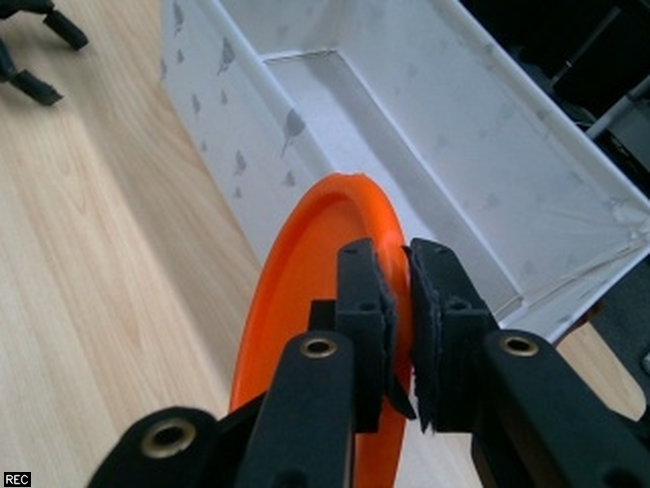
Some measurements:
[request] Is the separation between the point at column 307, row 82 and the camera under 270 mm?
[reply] no
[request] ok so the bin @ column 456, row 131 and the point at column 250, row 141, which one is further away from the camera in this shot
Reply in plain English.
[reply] The bin @ column 456, row 131 is deeper.
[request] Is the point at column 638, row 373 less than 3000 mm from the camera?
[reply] yes
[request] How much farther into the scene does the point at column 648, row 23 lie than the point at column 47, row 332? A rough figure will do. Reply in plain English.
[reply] The point at column 648, row 23 is farther by 547 mm.
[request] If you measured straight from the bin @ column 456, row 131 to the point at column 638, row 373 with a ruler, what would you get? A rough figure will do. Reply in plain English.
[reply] My estimate is 1359 mm.
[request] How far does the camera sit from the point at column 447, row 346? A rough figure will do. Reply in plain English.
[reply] Around 79 mm.
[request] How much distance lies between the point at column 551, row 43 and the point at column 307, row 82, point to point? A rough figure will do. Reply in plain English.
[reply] They're about 1944 mm apart.
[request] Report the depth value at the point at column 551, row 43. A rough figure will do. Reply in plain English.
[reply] Approximately 2028 mm.
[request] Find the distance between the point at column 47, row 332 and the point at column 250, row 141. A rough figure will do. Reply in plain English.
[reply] Somewhere around 232 mm.
